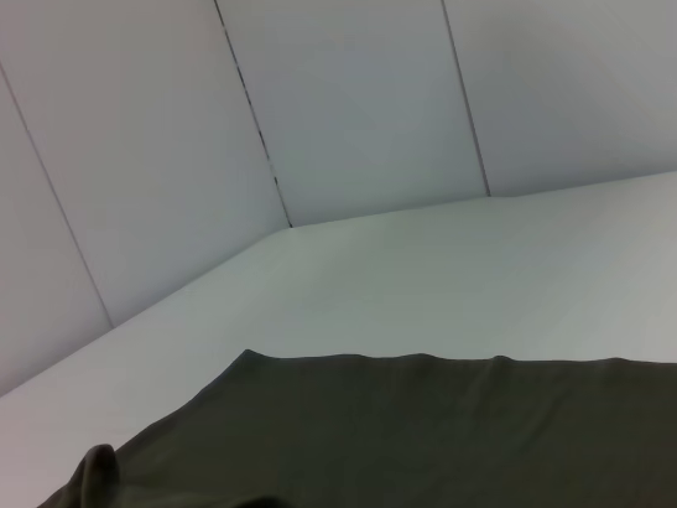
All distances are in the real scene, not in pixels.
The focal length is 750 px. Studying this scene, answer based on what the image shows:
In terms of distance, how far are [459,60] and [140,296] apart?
21.43 inches

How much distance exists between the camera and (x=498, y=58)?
96.6 centimetres

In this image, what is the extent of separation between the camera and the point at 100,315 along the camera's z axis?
3.319 ft

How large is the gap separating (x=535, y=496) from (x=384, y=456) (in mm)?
114

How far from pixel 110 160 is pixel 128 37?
0.581ft

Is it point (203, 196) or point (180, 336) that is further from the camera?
point (203, 196)

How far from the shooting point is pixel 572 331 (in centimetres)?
57.4

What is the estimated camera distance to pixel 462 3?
0.96 metres

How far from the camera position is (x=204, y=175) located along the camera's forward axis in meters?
1.17

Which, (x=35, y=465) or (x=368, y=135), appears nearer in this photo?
(x=35, y=465)

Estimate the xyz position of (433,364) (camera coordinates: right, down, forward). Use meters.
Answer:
(0.076, 0.088, 0.594)

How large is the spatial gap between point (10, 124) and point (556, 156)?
0.68 m

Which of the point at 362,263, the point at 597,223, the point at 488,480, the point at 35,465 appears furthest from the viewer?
the point at 362,263

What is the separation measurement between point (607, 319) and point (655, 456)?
0.19 meters

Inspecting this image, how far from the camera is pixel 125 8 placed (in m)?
1.06

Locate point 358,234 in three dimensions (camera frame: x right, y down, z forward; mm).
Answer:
(29, -28, 1092)

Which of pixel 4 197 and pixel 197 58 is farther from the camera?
pixel 197 58

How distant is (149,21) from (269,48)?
0.594ft

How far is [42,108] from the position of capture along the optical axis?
0.96 metres

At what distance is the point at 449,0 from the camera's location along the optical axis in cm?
97.1

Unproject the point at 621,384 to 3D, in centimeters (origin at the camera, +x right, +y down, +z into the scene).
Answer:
(18.1, 8.4, 47.7)

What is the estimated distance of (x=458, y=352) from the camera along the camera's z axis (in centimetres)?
60.0

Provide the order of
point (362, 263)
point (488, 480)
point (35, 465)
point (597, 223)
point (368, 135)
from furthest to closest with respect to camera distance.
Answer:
1. point (368, 135)
2. point (362, 263)
3. point (597, 223)
4. point (35, 465)
5. point (488, 480)
